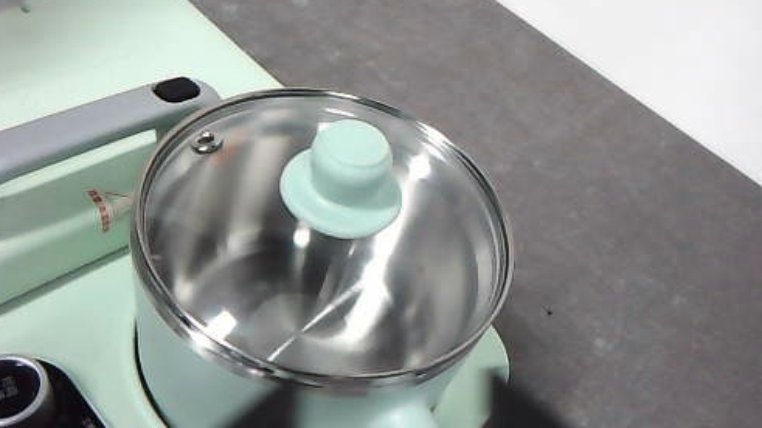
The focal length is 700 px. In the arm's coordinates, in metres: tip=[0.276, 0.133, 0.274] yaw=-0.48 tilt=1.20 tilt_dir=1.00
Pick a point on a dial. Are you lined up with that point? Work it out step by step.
Dial: pixel (3, 396)
Where the gripper would land if it went straight down: below the image
Gap right in the image: about -0.120 m
Gap up in the image: about 0.088 m
Image right, in the arm's axes = (cos(yaw), sin(yaw)) = (cos(-0.48), sin(-0.48)) = (0.887, -0.462)
Image up, in the arm's axes = (-sin(yaw), cos(yaw)) = (0.462, 0.887)
Move = gap right * image right + gap up * image up = -0.120 * (0.887, -0.462) + 0.088 * (0.462, 0.887) = (-0.066, 0.133) m
Target = tip + move = (0.276, 0.133) + (-0.066, 0.133) = (0.210, 0.266) m
Distance to move = sqrt((-0.066)^2 + 0.133^2) = 0.148 m
Lined up (within 0.02 m)? 0.148 >= 0.02, so no
